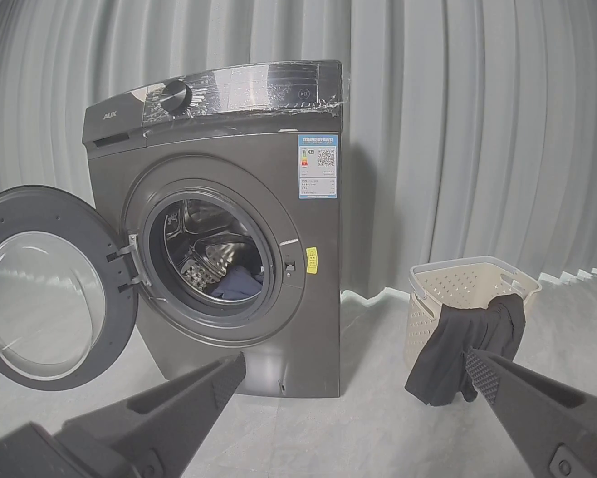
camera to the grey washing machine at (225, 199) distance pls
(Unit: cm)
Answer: 44.6 cm.
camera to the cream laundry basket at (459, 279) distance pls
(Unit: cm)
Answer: 68.2 cm.
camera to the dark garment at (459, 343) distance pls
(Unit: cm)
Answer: 42.1 cm.
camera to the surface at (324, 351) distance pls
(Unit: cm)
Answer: 54.0 cm.
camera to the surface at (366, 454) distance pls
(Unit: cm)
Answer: 45.0 cm.
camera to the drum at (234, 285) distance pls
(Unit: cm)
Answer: 73.1 cm.
